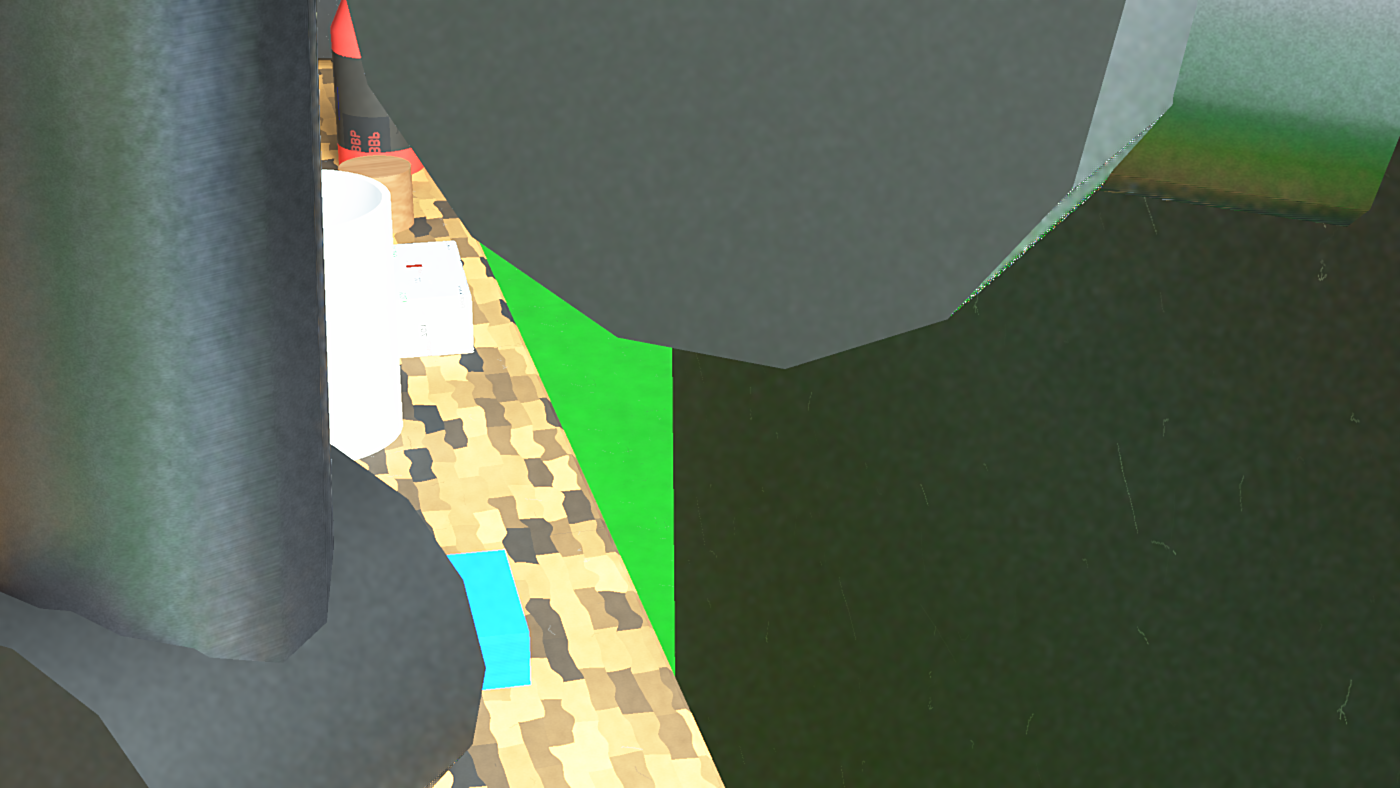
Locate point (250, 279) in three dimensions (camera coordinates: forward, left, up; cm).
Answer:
(54.3, 9.5, 2.4)

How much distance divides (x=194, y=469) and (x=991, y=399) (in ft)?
2.41

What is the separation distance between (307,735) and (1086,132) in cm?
33.7

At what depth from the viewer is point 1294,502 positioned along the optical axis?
0.92 metres

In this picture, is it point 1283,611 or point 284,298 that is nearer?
point 284,298

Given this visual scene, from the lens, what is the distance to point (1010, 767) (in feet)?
4.15

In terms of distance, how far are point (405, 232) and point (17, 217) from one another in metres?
0.79

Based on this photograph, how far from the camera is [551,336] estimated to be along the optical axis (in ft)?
11.53

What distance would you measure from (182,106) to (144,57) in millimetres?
13

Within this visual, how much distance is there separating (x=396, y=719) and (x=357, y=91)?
31.61 inches

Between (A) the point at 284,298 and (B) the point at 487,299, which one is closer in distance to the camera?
(A) the point at 284,298

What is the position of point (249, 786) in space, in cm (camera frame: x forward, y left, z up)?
(56.7, 9.9, -8.6)

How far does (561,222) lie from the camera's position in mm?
333

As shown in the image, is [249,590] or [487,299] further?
[487,299]

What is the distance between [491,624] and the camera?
0.89 metres

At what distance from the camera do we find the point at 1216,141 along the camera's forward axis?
13.07 inches

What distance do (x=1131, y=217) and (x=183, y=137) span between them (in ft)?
1.95

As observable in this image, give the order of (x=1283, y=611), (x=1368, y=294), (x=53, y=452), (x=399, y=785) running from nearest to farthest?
(x=53, y=452)
(x=399, y=785)
(x=1368, y=294)
(x=1283, y=611)

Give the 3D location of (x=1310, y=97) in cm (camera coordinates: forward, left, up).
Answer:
(32.2, -7.6, 3.7)

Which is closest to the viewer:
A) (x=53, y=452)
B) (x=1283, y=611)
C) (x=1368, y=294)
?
(x=53, y=452)

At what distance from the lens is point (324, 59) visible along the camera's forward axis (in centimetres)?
159.2

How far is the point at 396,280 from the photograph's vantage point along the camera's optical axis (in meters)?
1.17

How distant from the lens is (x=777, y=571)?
1.71 m
